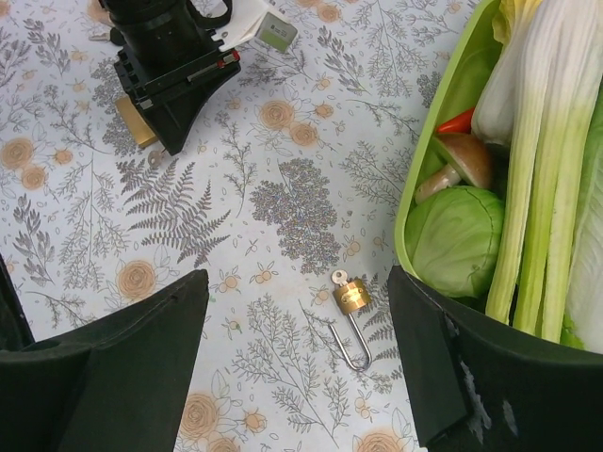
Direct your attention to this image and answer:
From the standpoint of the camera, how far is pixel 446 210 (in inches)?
11.75

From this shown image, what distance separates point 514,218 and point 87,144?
442 millimetres

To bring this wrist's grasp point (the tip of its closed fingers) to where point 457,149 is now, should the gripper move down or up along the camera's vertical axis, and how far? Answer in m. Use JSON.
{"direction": "up", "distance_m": 0.093}

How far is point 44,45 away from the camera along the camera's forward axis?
0.464 meters

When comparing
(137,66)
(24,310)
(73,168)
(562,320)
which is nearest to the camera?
(562,320)

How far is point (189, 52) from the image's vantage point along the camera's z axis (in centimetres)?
30.3

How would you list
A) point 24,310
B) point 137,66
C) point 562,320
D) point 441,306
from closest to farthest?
point 441,306
point 562,320
point 137,66
point 24,310

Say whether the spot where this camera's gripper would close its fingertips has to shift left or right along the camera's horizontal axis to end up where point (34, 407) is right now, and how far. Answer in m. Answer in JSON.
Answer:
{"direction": "left", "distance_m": 0.040}

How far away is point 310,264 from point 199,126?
0.674ft

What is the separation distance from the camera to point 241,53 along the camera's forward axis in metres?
0.454

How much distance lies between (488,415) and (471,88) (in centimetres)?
44.3

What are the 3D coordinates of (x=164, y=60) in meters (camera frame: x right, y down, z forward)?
(-0.112, -0.138, 0.299)

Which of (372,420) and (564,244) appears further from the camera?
(372,420)

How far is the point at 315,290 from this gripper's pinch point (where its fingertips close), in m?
0.228

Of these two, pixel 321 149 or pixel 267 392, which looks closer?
pixel 267 392

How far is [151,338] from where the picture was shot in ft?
0.306

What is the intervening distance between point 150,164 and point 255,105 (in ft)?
0.452

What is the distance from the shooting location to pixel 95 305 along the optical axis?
0.373 metres

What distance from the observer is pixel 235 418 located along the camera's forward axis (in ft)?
1.123

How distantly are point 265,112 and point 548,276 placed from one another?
32.4 cm

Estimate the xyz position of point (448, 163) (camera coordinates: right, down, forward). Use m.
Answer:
(0.145, -0.066, 0.364)

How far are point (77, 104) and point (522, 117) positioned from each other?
47.0 centimetres

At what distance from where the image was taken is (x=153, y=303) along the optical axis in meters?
0.105

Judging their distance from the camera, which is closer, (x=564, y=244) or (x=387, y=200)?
(x=564, y=244)

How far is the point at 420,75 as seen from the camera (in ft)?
1.442

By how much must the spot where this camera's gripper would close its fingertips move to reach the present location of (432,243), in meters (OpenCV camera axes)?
(0.108, -0.008, 0.152)

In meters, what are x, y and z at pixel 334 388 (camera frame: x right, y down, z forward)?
(0.030, 0.149, 0.348)
